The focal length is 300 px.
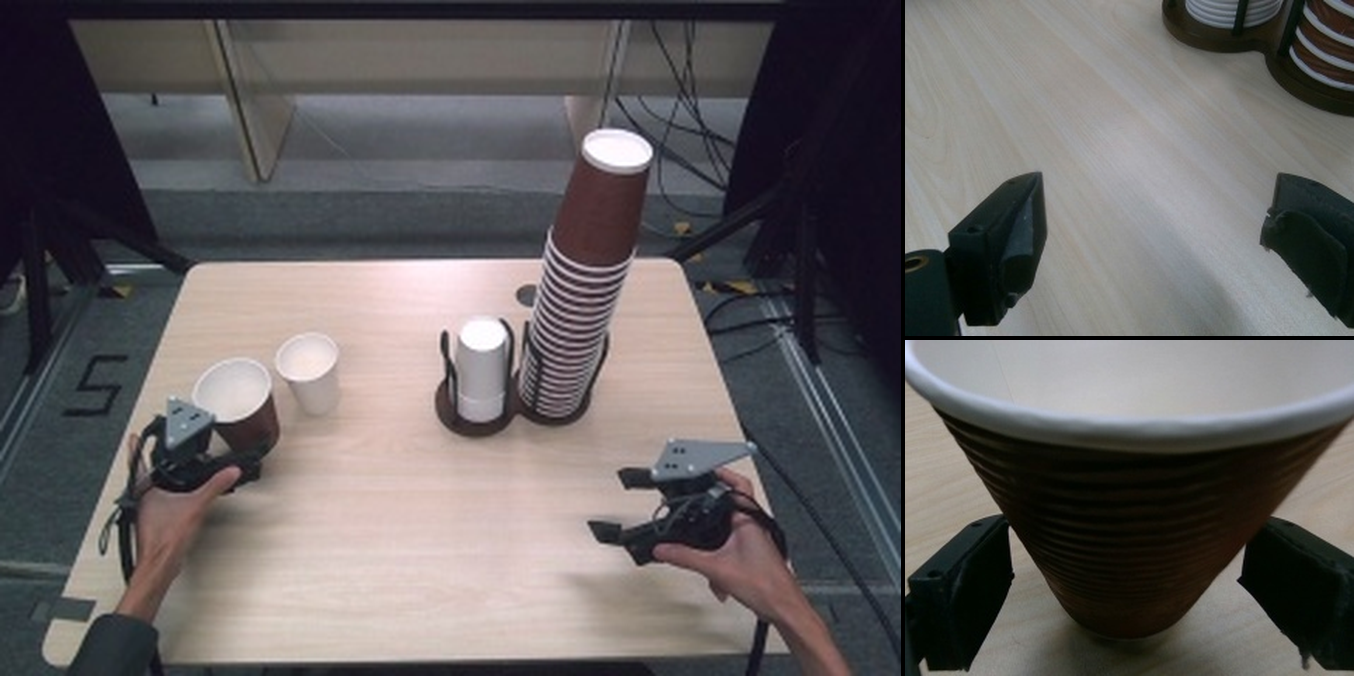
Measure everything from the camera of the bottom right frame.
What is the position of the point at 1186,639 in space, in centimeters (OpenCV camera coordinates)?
(2.2, 5.2, 12.3)

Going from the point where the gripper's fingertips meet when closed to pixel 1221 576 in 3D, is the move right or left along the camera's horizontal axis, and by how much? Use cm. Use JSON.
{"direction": "right", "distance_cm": 4.1}

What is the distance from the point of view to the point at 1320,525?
16.6cm

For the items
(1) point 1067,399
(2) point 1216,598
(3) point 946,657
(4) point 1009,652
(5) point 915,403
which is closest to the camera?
(3) point 946,657

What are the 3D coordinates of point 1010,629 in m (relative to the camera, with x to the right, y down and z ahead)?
(-0.049, 0.050, 0.121)

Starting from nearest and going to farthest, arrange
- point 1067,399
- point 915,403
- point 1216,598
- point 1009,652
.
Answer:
point 1067,399 < point 1009,652 < point 1216,598 < point 915,403

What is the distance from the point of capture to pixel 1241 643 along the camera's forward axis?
12.4cm

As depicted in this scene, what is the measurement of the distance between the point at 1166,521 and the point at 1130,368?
3.27 inches

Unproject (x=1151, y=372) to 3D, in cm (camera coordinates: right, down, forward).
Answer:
(0.8, -4.9, 11.2)

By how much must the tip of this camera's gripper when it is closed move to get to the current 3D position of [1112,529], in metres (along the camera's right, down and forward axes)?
(-0.003, -0.003, -0.059)

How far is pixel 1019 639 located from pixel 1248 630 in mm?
93

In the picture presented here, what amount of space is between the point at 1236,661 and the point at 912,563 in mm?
152

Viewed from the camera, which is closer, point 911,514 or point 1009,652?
point 1009,652

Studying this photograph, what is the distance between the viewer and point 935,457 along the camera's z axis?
19.3cm

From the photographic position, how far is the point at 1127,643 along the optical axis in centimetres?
12.0

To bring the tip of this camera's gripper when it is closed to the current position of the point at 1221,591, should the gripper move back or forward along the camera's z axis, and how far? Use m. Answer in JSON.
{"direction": "forward", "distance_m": 0.025}

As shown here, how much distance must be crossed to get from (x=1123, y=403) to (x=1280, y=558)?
72 millimetres

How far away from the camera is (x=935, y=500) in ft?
0.547

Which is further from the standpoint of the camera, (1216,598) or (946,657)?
(1216,598)

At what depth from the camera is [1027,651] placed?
11.6cm

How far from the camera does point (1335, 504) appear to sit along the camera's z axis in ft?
0.577

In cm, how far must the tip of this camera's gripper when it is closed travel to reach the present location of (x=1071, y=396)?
4.9

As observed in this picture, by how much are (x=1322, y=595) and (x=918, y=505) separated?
7.46 inches

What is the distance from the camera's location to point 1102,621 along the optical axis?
0.102 meters

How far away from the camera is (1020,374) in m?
0.083

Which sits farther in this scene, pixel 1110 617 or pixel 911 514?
pixel 911 514
